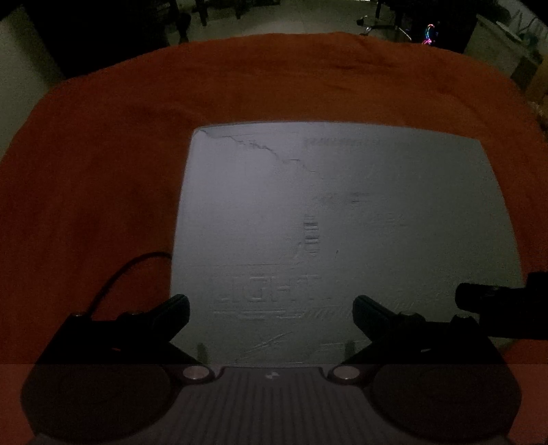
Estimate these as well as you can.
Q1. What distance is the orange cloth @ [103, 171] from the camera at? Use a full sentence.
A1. Relative to the camera, the orange cloth @ [103, 171] sits at a depth of 15.1 in.

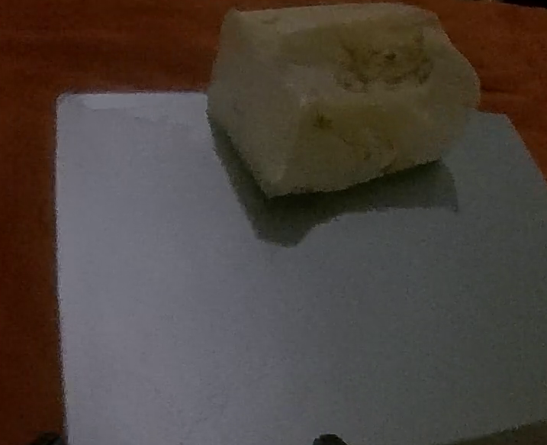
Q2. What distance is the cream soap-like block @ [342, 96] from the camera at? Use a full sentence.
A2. Relative to the camera, the cream soap-like block @ [342, 96] sits at a depth of 11.9 in.

